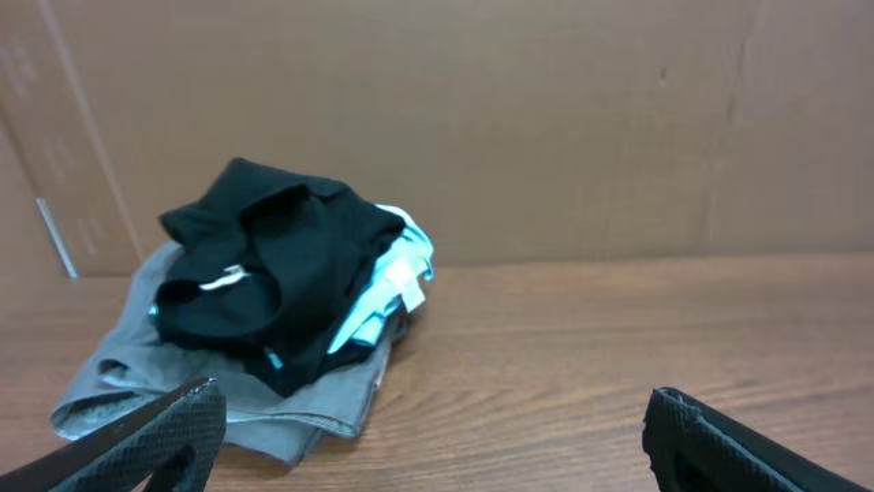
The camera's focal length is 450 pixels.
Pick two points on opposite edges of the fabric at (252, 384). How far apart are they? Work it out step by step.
Actual size ≈ 22.3 cm
Edges: (107, 336), (364, 421)
Apparent size = √((364 − 107)² + (421 − 336)²) = 271 px
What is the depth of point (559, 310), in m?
0.530
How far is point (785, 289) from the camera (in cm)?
55.5
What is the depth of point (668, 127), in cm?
57.4
